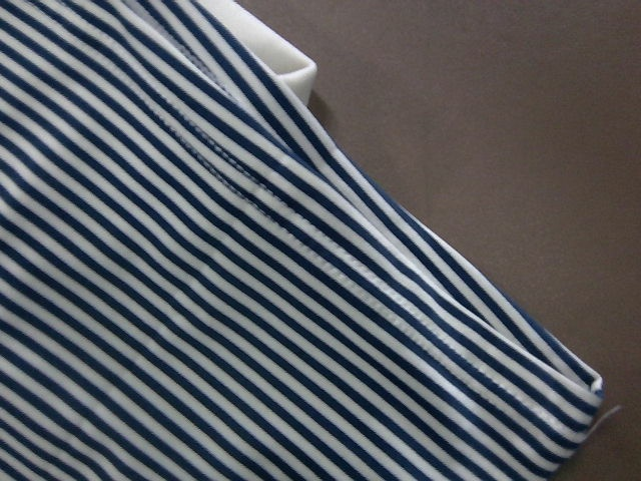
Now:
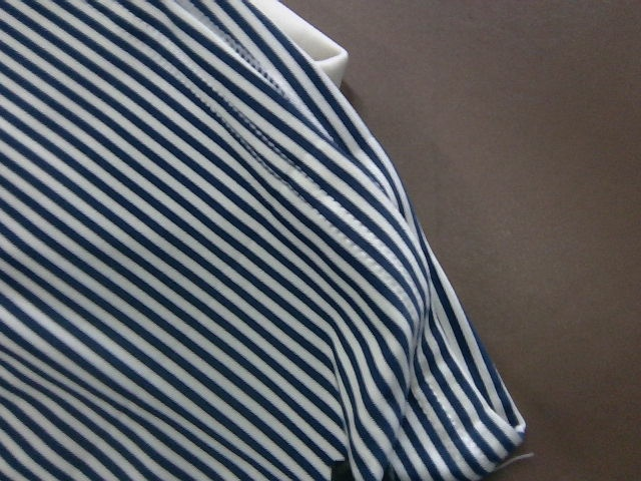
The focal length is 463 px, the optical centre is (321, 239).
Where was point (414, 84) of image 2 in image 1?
[402, 102]
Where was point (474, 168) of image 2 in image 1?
[468, 192]
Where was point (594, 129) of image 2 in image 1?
[599, 149]
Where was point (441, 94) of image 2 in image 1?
[431, 112]
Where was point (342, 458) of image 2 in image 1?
out of view
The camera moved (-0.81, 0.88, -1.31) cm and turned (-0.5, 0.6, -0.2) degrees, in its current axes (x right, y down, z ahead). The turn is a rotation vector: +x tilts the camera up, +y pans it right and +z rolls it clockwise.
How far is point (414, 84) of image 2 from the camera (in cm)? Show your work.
Match in image 1: (402, 102)
Lens distortion: small
With the camera's turn undone = (402, 102) rotated by (0.5, -0.6, 0.2) degrees = (398, 98)
Parallax in x = 398 − 414 = -16 px
Pixels from centre = 398 − 321 = 77 px
Depth = (focal length × move right − pixels from centre × move ahead) ÷ parallax = (463 × (-0.81) − 77 × (-1.31)) ÷ (-16) = (-375.03 − (-100.87)) ÷ (-16) = -274.16 ÷ (-16) = 17.1 cm
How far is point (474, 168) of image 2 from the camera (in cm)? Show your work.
Match in image 1: (468, 192)
Lens distortion: small
With the camera's turn undone = (468, 192) rotated by (0.5, -0.6, 0.2) degrees = (463, 189)
Parallax in y = 189 − 168 = 21 px
Pixels from centre = 189 − 239 = -50 px
Depth = (focal length × move down − pixels from centre × move ahead) ÷ parallax = (463 × 0.88 − (-50) × (-1.31)) ÷ 21 = (407.44 − 65.5) ÷ 21 = 341.94 ÷ 21 = 16.3 cm
